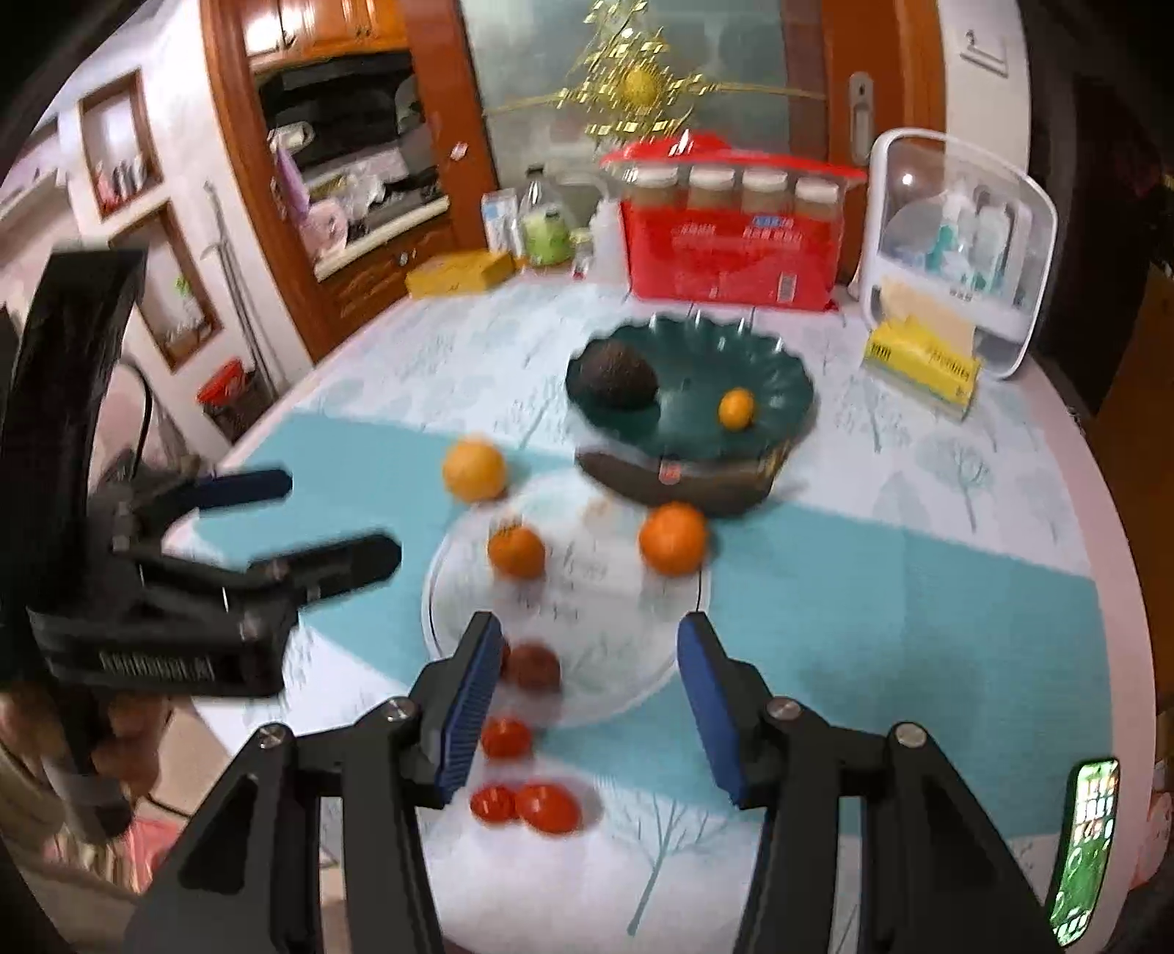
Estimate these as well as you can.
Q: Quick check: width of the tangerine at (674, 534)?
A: 4 cm
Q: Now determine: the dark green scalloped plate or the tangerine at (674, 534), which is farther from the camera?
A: the dark green scalloped plate
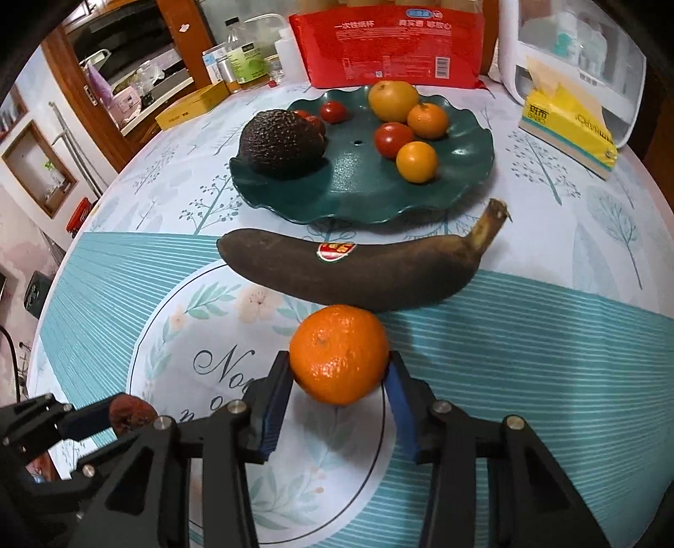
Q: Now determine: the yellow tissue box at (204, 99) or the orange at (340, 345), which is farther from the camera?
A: the yellow tissue box
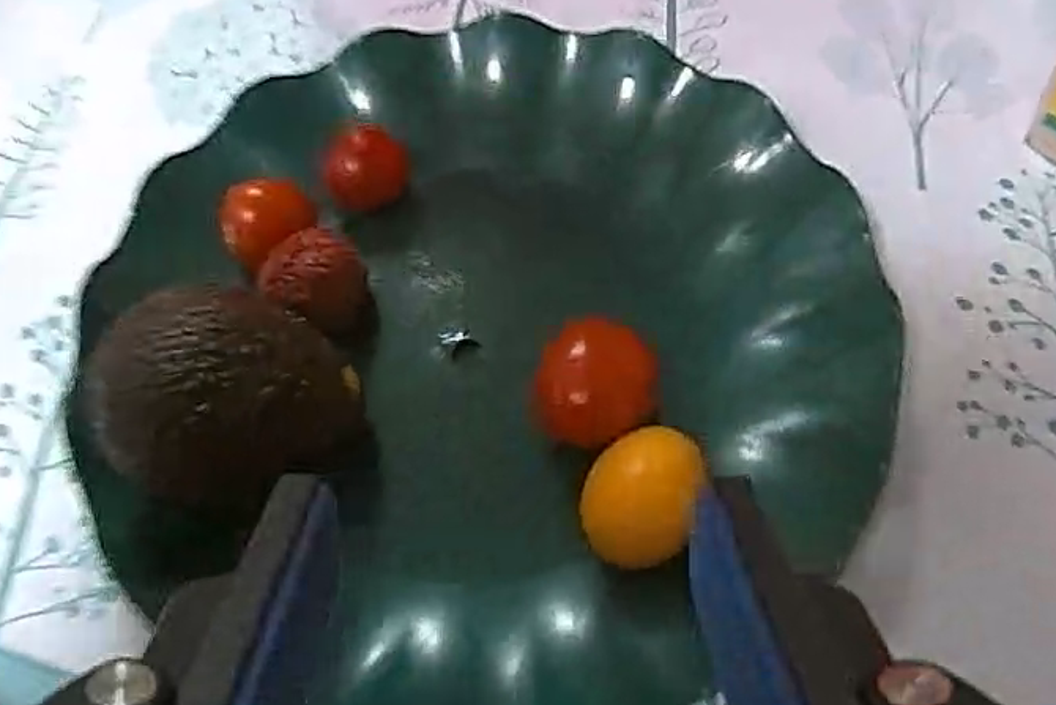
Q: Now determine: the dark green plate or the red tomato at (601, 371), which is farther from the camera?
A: the dark green plate
